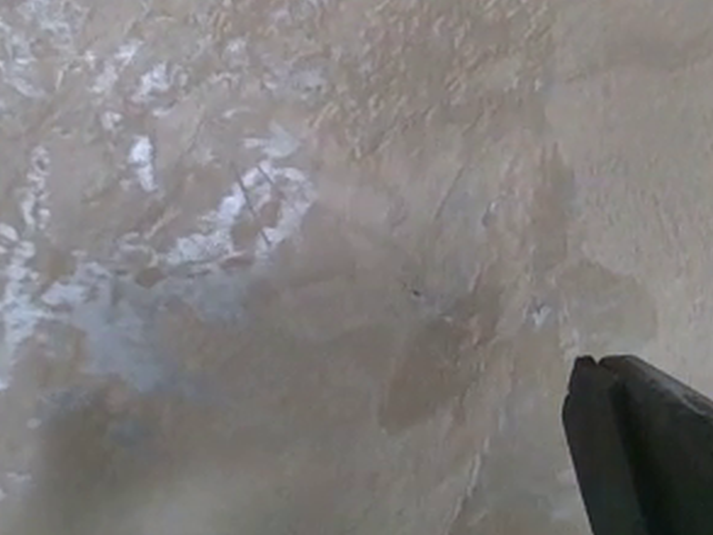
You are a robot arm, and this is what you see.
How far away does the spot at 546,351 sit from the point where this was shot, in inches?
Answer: Roughly 7.0 inches
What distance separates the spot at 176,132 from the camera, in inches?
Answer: Roughly 7.0 inches
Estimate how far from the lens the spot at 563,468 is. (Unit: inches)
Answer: Roughly 7.0 inches
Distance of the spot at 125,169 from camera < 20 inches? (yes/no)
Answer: Yes
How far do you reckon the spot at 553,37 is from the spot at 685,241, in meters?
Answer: Roughly 0.041 meters
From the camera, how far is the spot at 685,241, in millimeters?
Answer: Roughly 177 millimeters
